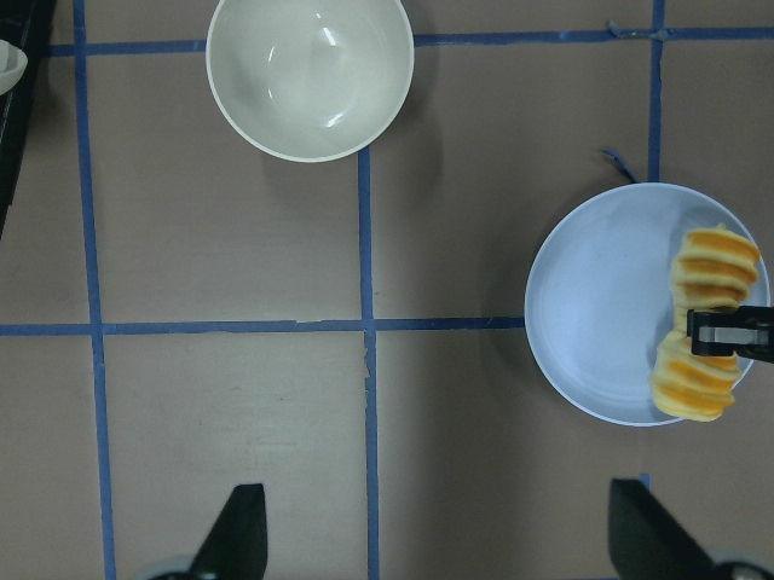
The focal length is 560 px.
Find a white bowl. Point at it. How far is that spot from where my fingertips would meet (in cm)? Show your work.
Where the fingertips would meet: at (433, 493), depth ≈ 16.0 cm
White bowl: at (310, 75), depth ≈ 46.5 cm
Ahead = object depth - fingertip depth = 46.5 - 16.0 = 30.5 cm
Right of the fingertips ≈ -7.9 cm
Down from the fingertips ≈ -23.7 cm
Total distance = sqrt(ahead^2 + right^2 + down^2) = sqrt(30.5^2 + (-7.9)^2 + (-23.7)^2) = 39.4 cm
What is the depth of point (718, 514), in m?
0.50
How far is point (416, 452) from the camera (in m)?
0.50
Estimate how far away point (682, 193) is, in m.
0.45
